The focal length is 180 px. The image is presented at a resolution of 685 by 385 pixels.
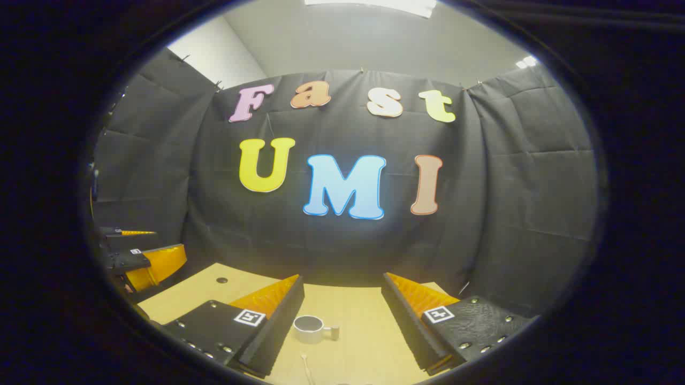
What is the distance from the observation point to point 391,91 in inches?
24.80

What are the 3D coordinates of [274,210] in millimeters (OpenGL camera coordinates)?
(-268, -8, -731)

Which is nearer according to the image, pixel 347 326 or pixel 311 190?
pixel 347 326

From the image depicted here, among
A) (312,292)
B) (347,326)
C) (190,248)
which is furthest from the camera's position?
(190,248)

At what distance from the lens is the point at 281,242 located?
74.1cm

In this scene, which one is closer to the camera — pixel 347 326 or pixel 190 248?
pixel 347 326

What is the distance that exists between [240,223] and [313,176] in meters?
0.434

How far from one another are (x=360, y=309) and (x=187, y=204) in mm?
1073

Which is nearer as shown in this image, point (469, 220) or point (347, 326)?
point (347, 326)

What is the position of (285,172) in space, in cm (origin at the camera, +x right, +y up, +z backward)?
(-21.6, 17.6, -70.7)

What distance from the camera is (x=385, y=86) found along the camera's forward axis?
2.075ft

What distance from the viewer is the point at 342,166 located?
2.258 ft

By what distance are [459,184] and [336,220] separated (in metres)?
0.588

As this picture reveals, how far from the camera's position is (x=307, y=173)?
70.4 cm

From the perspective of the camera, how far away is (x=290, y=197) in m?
0.720

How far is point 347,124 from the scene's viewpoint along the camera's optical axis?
2.192ft

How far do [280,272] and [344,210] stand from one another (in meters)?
0.444

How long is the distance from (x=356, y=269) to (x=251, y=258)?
0.506 meters

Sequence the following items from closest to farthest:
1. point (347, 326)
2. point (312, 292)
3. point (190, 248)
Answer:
point (347, 326), point (312, 292), point (190, 248)

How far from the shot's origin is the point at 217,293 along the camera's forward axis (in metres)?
0.404

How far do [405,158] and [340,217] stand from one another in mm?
387

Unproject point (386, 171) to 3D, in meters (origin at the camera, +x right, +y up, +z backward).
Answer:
(0.200, 0.173, -0.676)

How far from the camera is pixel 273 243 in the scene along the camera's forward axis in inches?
29.32
